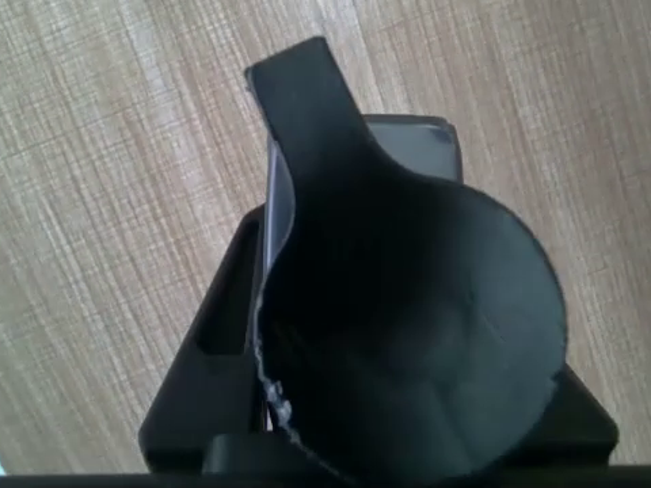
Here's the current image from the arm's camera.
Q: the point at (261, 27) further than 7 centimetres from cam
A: yep
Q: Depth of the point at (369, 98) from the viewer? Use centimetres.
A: 16.0
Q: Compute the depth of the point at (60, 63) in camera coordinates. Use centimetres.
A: 14.1
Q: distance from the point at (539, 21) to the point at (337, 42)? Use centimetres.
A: 7.0
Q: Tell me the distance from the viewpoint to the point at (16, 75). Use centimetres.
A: 14.0
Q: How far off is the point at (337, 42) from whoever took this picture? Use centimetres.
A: 15.3
